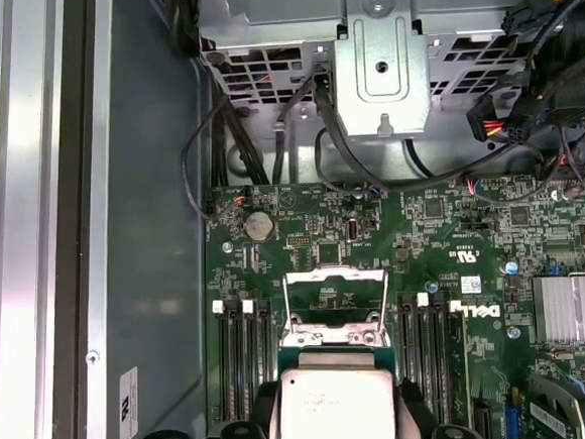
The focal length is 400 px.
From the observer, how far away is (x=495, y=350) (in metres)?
0.27

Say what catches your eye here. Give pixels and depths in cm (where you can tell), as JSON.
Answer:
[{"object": "raised cpu cover", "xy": [334, 275]}, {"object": "metal drive cage", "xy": [378, 60], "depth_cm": 20.6}, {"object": "finned heatsink", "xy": [573, 308], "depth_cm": 25.8}]

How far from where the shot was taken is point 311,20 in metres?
0.21

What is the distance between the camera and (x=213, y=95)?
11.57 inches

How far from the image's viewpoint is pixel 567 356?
0.26 meters

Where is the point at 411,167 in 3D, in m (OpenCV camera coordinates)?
(0.088, -0.039, 0.296)

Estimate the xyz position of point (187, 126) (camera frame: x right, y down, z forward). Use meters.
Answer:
(-0.070, -0.061, 0.264)

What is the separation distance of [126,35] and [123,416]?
0.553 ft

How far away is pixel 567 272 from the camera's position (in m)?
0.27

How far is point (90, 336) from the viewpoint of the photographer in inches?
5.36

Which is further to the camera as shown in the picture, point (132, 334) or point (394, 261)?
point (394, 261)

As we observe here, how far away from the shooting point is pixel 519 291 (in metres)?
0.27

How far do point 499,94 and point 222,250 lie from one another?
22.7 centimetres

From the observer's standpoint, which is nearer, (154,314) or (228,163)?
(154,314)

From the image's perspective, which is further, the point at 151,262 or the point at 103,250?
the point at 151,262

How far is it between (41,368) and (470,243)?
0.34 m

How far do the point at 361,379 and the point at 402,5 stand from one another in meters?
0.18

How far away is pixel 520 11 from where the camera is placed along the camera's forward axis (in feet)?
0.63
